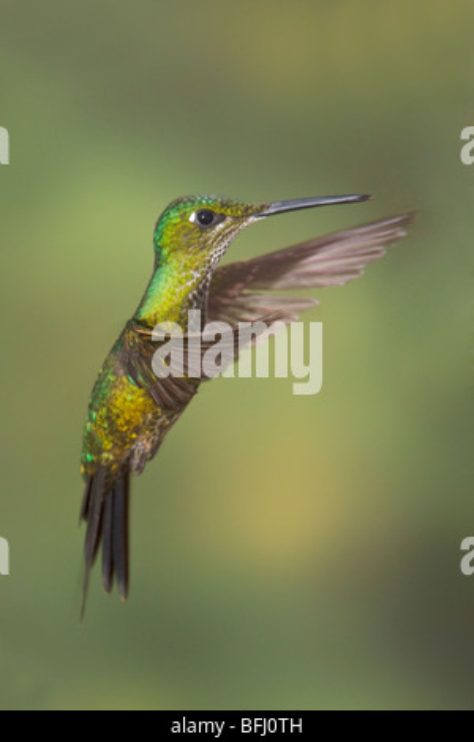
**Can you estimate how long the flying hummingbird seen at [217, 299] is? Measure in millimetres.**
About 117 millimetres.

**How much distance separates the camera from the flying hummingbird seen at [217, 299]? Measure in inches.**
About 15.9 inches.

